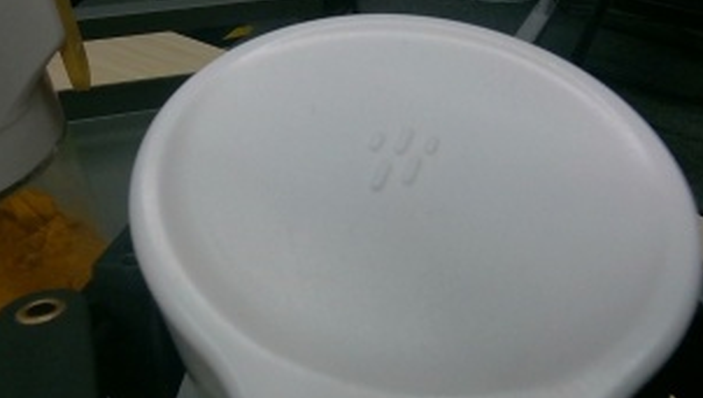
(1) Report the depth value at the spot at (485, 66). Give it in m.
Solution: about 0.091m
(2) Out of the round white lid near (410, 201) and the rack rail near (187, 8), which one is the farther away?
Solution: the rack rail
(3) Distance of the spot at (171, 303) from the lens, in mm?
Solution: about 64mm
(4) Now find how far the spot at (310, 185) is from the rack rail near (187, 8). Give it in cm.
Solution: about 19.8cm
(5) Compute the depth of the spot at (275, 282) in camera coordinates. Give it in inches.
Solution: about 2.6in
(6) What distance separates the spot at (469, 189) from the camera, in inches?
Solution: about 3.1in
